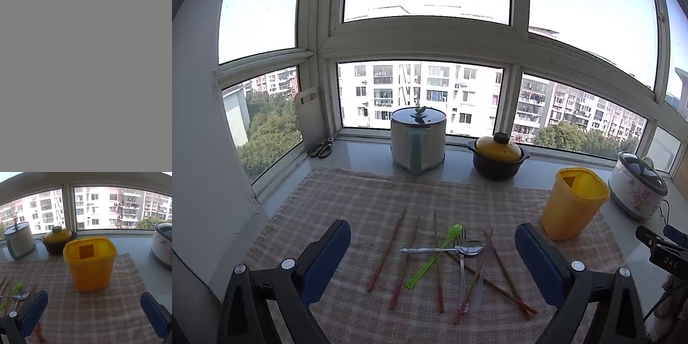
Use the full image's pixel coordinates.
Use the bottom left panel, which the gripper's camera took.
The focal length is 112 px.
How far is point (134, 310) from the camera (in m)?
0.29
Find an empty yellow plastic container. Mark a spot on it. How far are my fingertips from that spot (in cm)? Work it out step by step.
Where the fingertips would meet: pixel (94, 289), depth ≈ 12.9 cm
Empty yellow plastic container: pixel (90, 263), depth ≈ 27.5 cm
Ahead = object depth - fingertip depth = 27.5 - 12.9 = 14.6 cm
Right of the fingertips ≈ -0.8 cm
Down from the fingertips ≈ -2.5 cm
Straight-line distance = sqrt(ahead^2 + right^2 + down^2) = sqrt(14.6^2 + (-0.8)^2 + (-2.5)^2) = 14.8 cm
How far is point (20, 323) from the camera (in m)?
0.06
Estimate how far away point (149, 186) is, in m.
0.49
